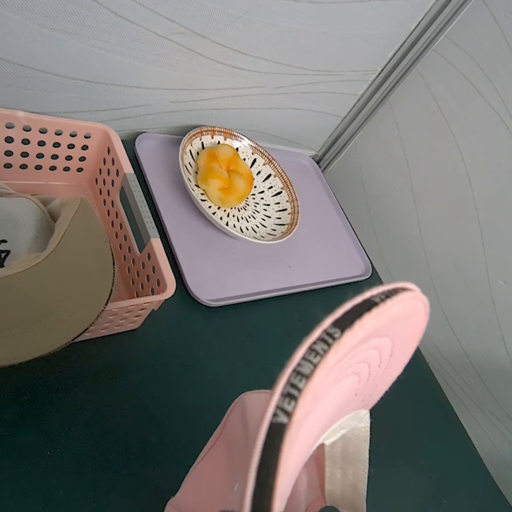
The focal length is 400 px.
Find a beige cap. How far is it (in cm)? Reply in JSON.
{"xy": [7, 283], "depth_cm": 30.5}
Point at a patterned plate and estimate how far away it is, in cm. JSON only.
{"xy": [266, 219], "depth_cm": 61.8}
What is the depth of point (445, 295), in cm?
71.3
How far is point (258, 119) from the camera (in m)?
0.685
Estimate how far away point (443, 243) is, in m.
0.702
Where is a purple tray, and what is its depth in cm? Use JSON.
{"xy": [234, 271], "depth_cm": 54.7}
